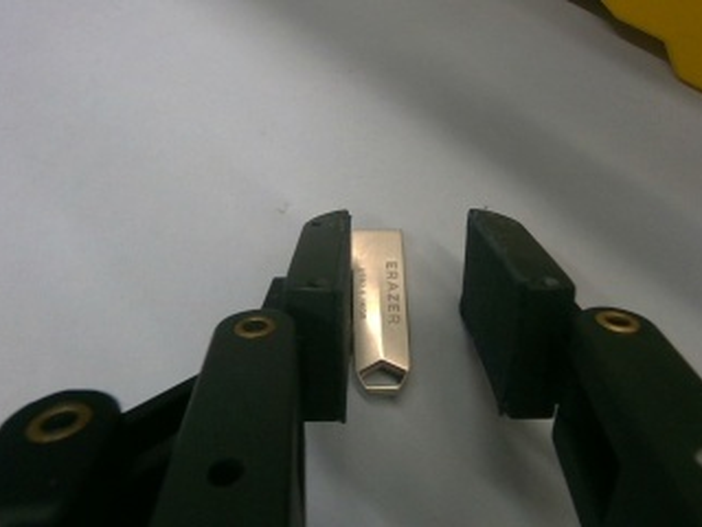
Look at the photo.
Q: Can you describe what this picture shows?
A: Two black gripper jaws are positioned on either side of a small shiny metal bar marked ERAZER on a pale surface, with part of a yellow object in the top right corner.
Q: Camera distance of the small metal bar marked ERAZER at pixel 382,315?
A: Approx. 0.102 m
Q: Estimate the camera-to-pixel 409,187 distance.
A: Approx. 0.124 m
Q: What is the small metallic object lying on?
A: It is lying on a plain pale grey-white surface.
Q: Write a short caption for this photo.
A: Black gripper around a shiny metal bar
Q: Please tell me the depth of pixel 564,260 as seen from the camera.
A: Approx. 0.113 m
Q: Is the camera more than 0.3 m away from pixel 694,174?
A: No
